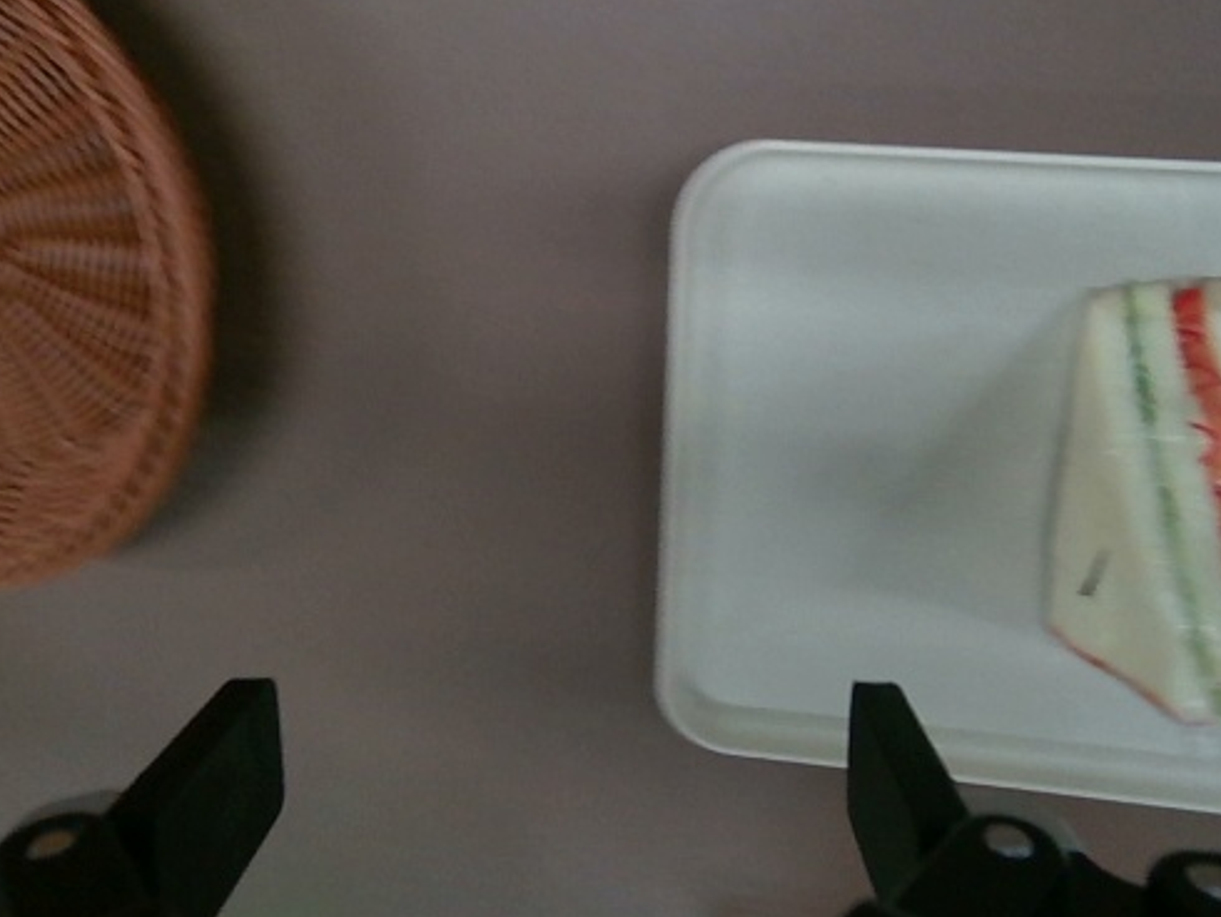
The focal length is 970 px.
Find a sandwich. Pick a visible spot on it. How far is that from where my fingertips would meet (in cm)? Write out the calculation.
Where the fingertips would meet: pixel (573, 691), depth ≈ 16.3 cm
Sandwich: pixel (1182, 504), depth ≈ 29.7 cm
Forward = object depth − fingertip depth = 29.7 − 16.3 = 13.4 cm
Right of the fingertips ≈ 17.8 cm
Down from the fingertips ≈ -1.4 cm
Distance = √(forward² + right² + down²) = √(13.4² + 17.8² + (-1.4)²) = 22.3 cm
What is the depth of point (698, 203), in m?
0.354
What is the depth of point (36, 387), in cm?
41.5
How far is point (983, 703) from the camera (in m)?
0.411
